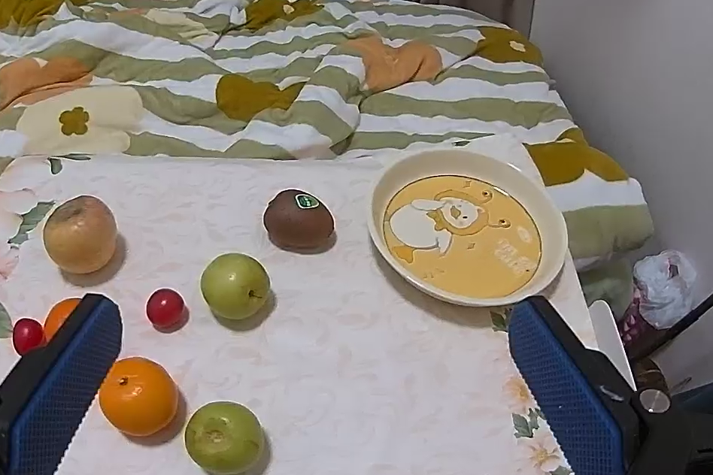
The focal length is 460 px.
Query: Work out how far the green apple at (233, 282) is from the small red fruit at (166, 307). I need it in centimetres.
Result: 6.2 cm
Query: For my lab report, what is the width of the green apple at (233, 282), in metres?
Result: 0.054 m
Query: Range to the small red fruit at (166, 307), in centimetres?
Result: 35.0 cm
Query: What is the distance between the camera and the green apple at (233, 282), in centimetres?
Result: 34.6 cm
